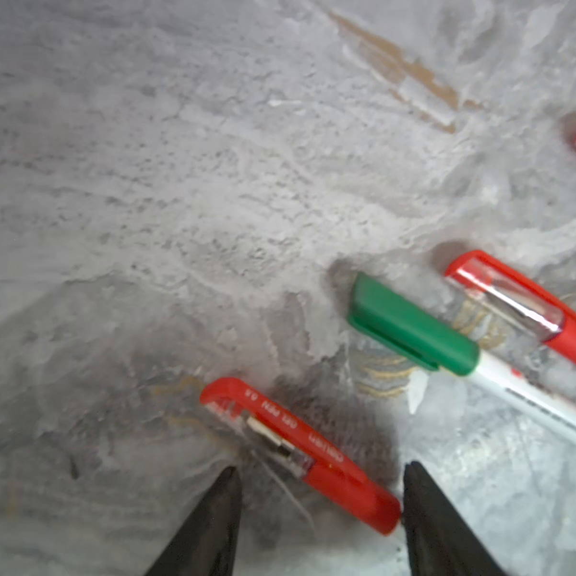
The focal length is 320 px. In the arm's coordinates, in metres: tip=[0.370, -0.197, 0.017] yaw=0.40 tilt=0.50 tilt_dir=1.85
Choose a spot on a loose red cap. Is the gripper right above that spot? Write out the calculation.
Loose red cap: pixel (297, 454)
Spot straight below the gripper: (317, 484)
Error right in the image ≈ -0.006 m
Error up in the image ≈ 0.008 m
Image right, in the arm's axes = (cos(yaw), sin(yaw)) = (cos(0.40), sin(0.40)) = (0.921, 0.389)
Image up, in the arm's axes = (-sin(yaw), cos(yaw)) = (-0.389, 0.921)
Move = error right * image right + error up * image up = -0.006 * (0.921, 0.389) + 0.008 * (-0.389, 0.921) = (-0.009, 0.005) m
Goal = tip + move = (0.370, -0.197) + (-0.009, 0.005) = (0.361, -0.192) m
Distance to move = sqrt((-0.009)^2 + 0.005^2) = 0.010 m
Lined up (within 0.02 m)? 0.010 < 0.02, so yes
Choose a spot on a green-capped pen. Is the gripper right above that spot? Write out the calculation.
Green-capped pen: pixel (413, 334)
Spot straight below the gripper: (317, 484)
Error right in the image ≈ 0.027 m
Error up in the image ≈ 0.041 m
Image right, in the arm's axes = (cos(yaw), sin(yaw)) = (cos(0.40), sin(0.40)) = (0.921, 0.389)
Image up, in the arm's axes = (-sin(yaw), cos(yaw)) = (-0.389, 0.921)
Move = error right * image right + error up * image up = 0.027 * (0.921, 0.389) + 0.041 * (-0.389, 0.921) = (0.009, 0.048) m
Goal = tip + move = (0.370, -0.197) + (0.009, 0.048) = (0.379, -0.149) m
Distance to move = sqrt(0.009^2 + 0.048^2) = 0.049 m
Lined up (within 0.02 m)? 0.049 >= 0.02, so no
